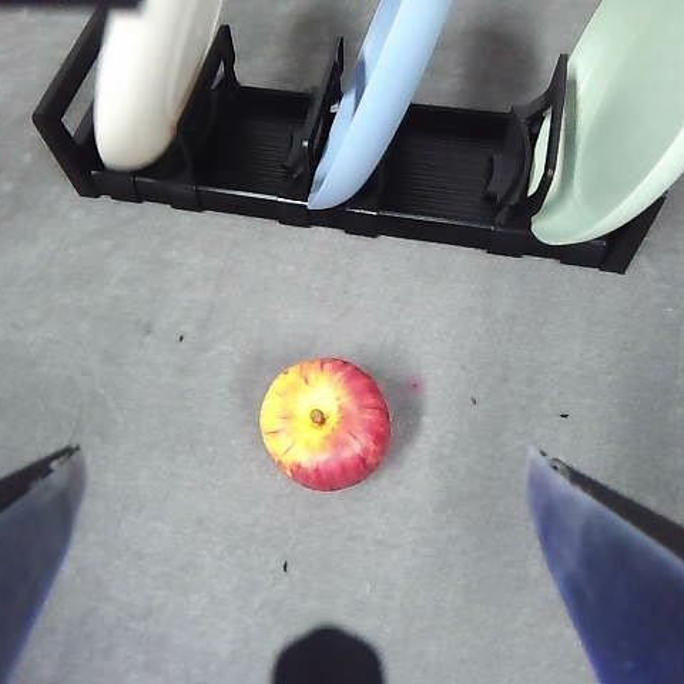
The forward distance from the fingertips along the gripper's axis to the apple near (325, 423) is 18.2 centimeters.
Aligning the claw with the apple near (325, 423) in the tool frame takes 0.3 centimeters to the right and 9.0 centimeters down.
